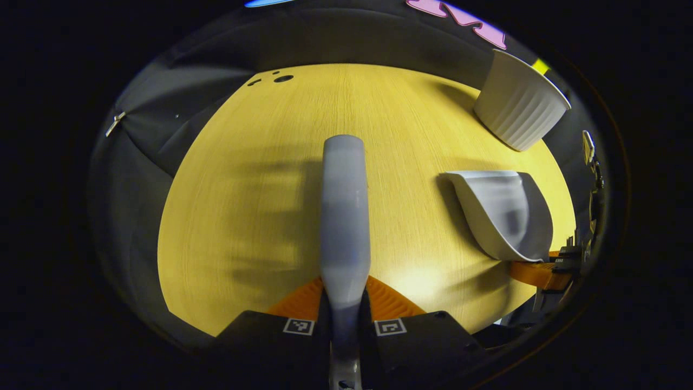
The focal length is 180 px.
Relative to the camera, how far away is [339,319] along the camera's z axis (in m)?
0.089

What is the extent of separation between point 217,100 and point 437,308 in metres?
0.771

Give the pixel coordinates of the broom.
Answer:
(344, 216)

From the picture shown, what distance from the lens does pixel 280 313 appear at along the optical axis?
0.249 feet

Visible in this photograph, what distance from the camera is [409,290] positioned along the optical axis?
0.138 metres

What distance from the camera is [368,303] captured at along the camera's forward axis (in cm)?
9.0

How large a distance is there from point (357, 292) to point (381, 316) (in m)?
0.025

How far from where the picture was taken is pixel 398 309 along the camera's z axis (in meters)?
0.081

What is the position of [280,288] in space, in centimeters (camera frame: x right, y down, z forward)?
(-6.4, 10.0, 13.9)

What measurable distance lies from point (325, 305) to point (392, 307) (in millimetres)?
43

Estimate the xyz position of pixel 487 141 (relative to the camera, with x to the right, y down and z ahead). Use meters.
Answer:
(0.273, -0.125, 0.230)

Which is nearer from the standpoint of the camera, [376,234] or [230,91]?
[376,234]

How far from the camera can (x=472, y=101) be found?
29.7 cm

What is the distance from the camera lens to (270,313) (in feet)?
0.245

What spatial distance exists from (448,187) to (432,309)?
161 mm

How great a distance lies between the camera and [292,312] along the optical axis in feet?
0.257
